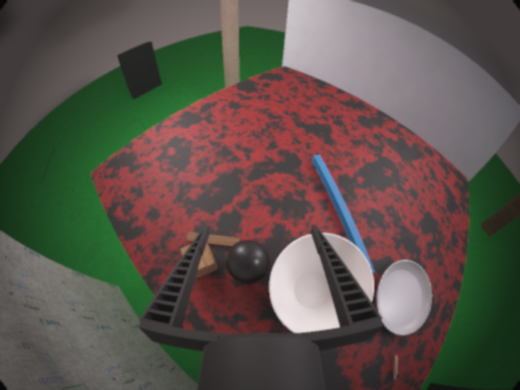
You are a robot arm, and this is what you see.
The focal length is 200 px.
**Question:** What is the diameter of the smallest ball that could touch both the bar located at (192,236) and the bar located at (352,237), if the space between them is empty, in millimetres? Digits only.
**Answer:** 195

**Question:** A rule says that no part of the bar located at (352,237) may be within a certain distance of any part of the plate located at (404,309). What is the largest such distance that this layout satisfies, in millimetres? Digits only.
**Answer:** 20

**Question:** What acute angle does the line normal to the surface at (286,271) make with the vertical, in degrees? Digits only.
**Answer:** 55

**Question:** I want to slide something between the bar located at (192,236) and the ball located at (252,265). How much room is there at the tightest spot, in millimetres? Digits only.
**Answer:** 14

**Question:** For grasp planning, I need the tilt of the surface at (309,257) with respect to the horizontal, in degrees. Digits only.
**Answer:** 54

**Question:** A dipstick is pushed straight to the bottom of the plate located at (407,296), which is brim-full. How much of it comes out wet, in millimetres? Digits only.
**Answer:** 16

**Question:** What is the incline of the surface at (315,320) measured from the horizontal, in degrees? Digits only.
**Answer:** 54

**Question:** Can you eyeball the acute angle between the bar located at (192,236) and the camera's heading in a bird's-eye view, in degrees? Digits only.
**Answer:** 89

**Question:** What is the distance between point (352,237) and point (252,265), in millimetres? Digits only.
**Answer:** 193

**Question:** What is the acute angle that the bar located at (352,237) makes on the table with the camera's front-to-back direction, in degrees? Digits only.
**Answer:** 16

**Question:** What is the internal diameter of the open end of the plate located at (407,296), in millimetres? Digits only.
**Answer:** 142

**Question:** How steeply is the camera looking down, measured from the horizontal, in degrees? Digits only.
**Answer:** 57

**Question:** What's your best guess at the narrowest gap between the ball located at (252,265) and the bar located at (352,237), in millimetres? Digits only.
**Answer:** 158

